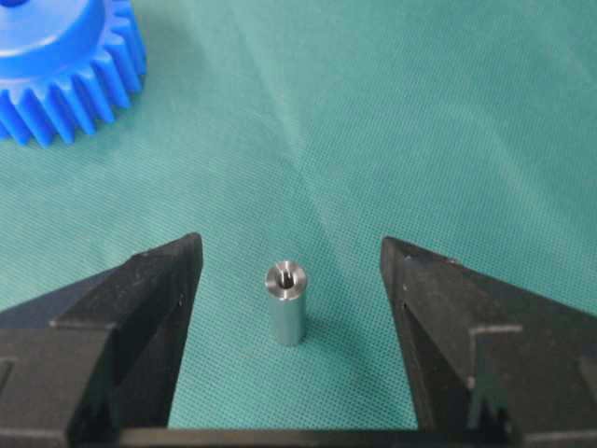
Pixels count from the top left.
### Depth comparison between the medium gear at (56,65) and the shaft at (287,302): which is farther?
The medium gear

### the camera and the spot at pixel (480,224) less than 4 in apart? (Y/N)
N

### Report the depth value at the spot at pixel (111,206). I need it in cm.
Roughly 24 cm

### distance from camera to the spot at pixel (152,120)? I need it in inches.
Roughly 10 in

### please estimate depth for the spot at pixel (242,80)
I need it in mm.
Roughly 264 mm

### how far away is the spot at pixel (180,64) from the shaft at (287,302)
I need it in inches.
Roughly 6 in

